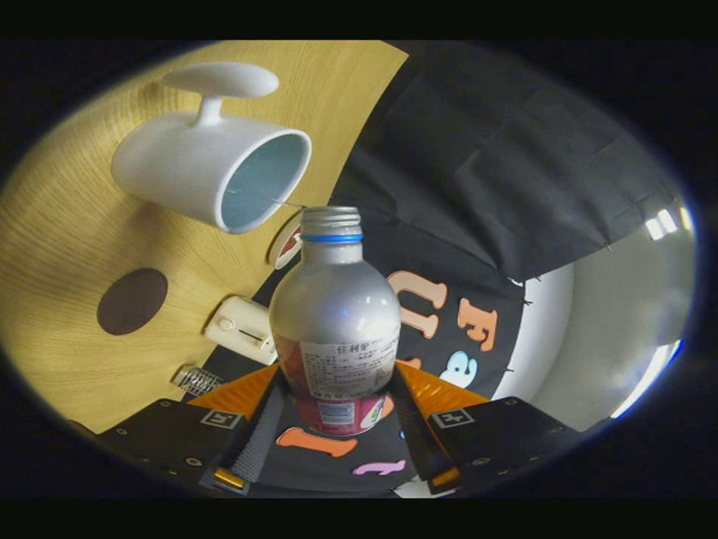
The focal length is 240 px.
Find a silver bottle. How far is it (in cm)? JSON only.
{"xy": [333, 308], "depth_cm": 9.6}
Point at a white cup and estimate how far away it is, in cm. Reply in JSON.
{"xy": [200, 158], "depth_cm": 7.7}
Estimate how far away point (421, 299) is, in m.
0.954
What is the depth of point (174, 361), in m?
0.391
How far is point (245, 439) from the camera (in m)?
0.067
